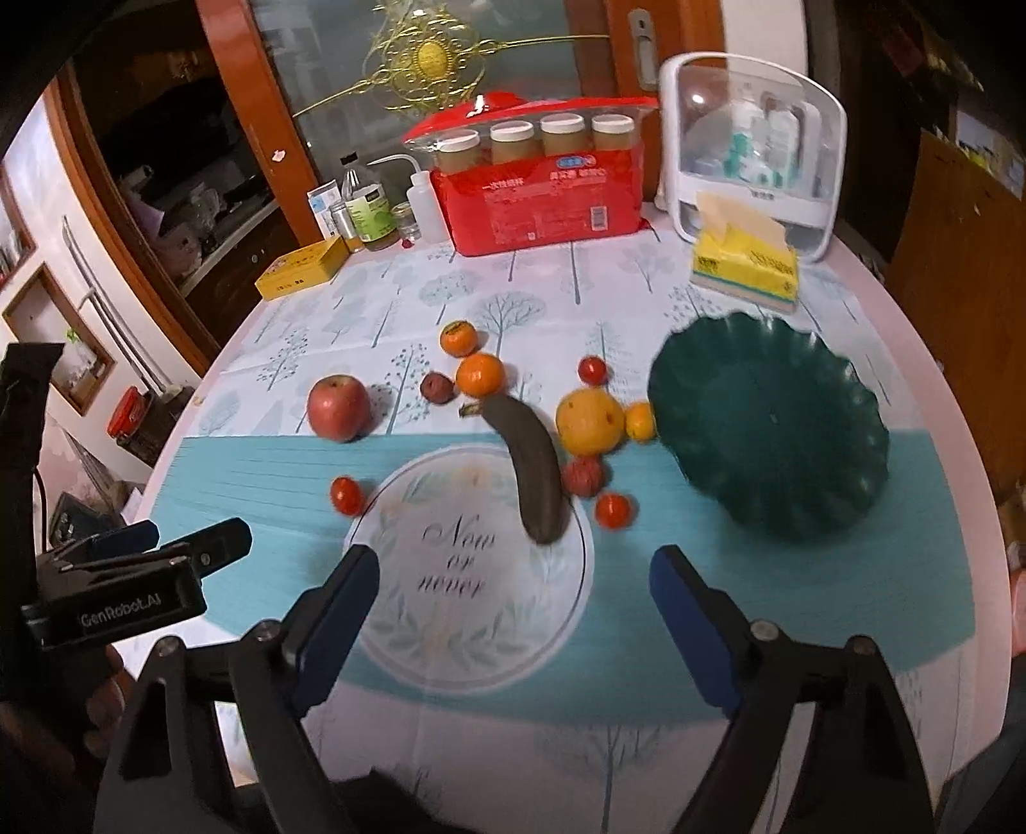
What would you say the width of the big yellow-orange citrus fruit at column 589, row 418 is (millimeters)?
52 mm.
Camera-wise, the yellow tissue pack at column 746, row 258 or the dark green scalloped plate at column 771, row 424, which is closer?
The dark green scalloped plate.
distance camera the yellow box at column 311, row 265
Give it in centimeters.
58.2 cm.
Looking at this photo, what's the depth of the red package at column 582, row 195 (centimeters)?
44.8 cm.
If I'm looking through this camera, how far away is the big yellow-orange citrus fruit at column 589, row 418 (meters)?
0.283 m.
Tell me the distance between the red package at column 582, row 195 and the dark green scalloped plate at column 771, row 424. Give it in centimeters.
37.8 cm.
